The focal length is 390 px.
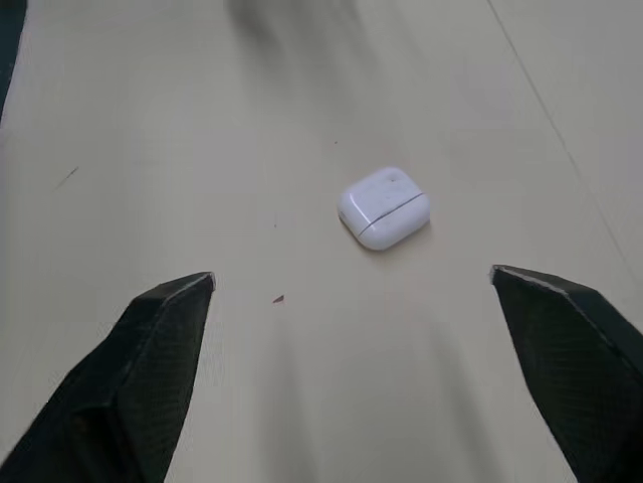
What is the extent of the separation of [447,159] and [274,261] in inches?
5.45

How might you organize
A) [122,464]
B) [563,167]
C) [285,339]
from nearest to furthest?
[122,464]
[285,339]
[563,167]

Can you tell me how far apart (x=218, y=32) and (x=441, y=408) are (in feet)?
0.986

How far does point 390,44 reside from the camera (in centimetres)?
31.2

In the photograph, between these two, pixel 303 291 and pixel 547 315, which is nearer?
pixel 547 315

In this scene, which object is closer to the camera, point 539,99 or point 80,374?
point 80,374

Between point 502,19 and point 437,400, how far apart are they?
0.323 m

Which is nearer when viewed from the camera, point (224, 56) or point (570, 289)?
point (570, 289)

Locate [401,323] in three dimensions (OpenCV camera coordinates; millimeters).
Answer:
(43, 44, 217)

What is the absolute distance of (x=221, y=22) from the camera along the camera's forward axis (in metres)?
0.305

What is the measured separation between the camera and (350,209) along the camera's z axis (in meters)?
0.227

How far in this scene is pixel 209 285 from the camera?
0.317 feet

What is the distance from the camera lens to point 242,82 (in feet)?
0.927

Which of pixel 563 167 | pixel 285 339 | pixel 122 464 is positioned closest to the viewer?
pixel 122 464

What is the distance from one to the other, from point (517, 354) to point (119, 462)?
82 mm

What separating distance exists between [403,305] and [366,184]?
2.88 inches

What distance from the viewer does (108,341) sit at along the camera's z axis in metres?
0.066

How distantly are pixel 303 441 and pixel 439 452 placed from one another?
2.54 inches

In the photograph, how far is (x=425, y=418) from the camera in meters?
0.193

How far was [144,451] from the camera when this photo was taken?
6.3 cm

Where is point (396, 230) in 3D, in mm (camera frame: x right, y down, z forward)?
(42, -7, 226)

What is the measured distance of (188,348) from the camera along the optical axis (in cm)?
8.3

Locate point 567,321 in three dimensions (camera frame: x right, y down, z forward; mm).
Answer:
(45, 14, 72)
